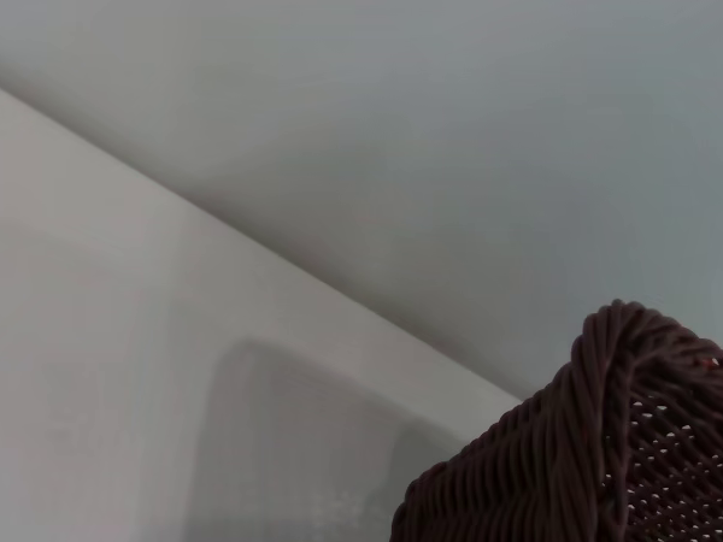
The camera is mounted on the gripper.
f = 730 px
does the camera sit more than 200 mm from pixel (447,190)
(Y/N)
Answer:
Y
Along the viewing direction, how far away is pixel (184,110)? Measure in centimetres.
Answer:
31.9 cm.
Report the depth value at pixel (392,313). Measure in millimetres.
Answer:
410 mm.
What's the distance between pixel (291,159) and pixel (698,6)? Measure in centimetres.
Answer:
17.3 cm or so.
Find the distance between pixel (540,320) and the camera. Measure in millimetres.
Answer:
Roughly 406 mm from the viewpoint.
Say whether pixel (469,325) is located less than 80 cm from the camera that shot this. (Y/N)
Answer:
Y
